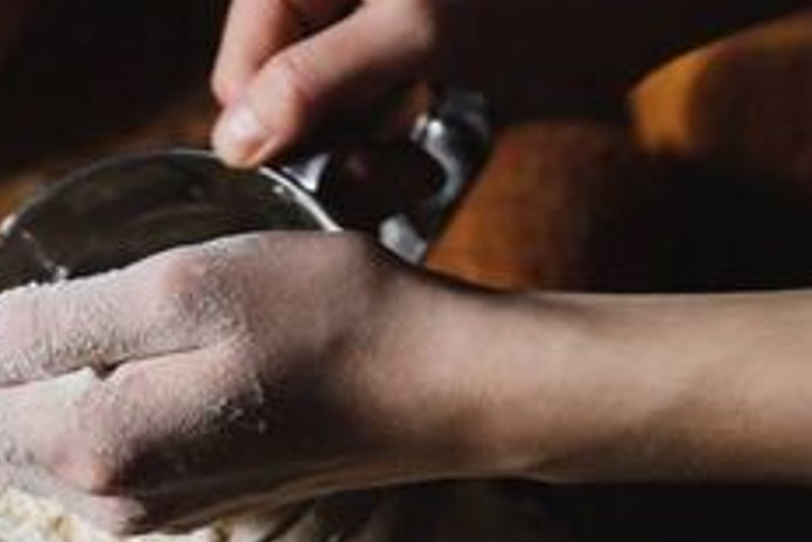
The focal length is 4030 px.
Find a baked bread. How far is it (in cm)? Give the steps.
Position in the image: (565, 215)
Edge pixels: (442, 236), (673, 201)
Size in the image = √((673 − 442)² + (236 − 201)²) = 234 px
True size ≈ 7.9 cm
Depth = focal length × true size / size in the image = 4030 × 7.9 / 234 = 136.1 cm
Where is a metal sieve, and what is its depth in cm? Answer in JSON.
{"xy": [211, 211], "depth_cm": 115.6}
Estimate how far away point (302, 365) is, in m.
0.979
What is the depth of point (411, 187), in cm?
114.2
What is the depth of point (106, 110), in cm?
152.1
